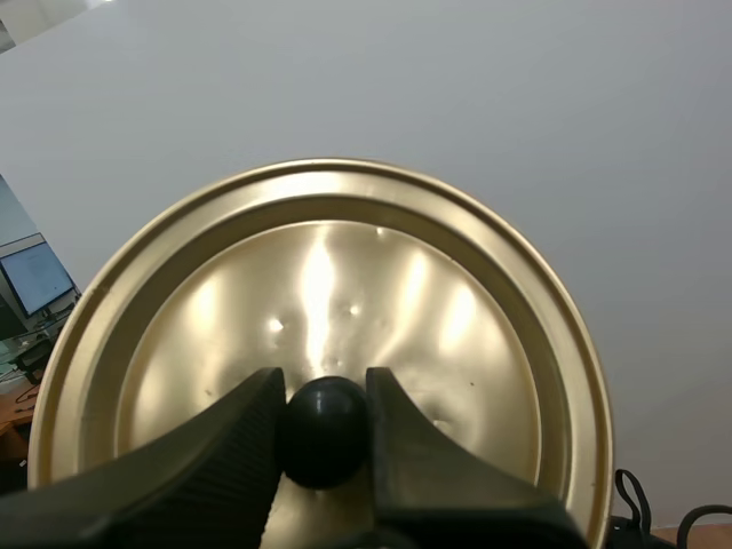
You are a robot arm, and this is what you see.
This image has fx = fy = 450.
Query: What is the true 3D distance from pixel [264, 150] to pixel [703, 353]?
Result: 52.3 cm
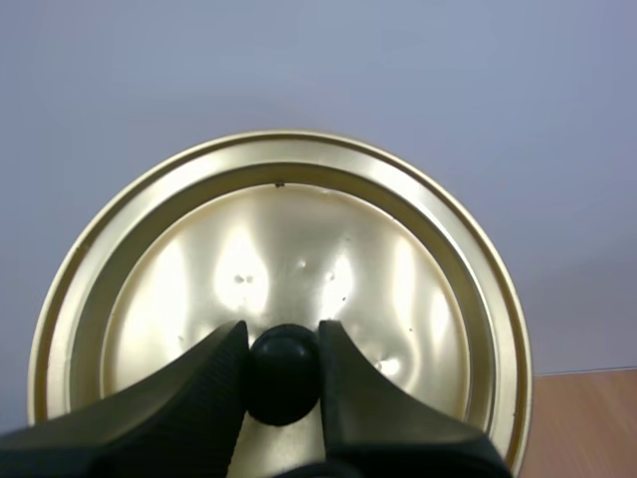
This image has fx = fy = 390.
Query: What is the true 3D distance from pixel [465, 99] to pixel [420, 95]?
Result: 3.3 cm
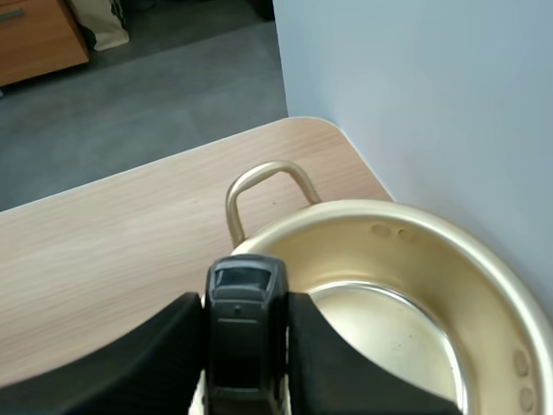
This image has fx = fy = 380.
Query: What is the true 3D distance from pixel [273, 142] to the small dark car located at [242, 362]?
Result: 27.1 cm
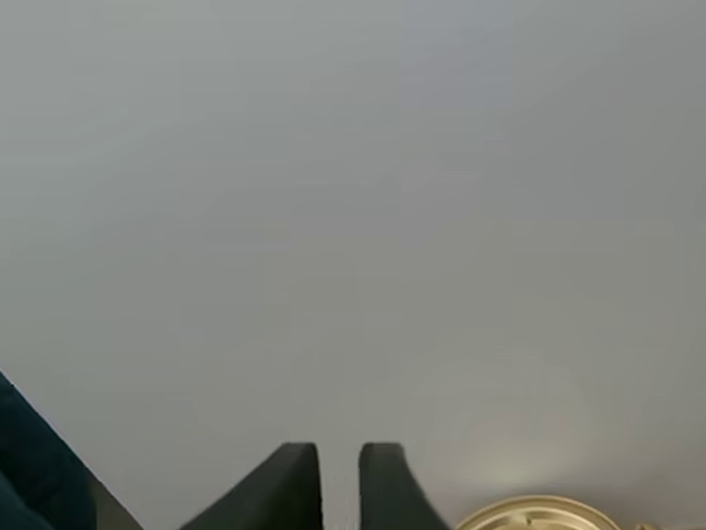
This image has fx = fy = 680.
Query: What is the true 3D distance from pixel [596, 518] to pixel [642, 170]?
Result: 26.5 cm
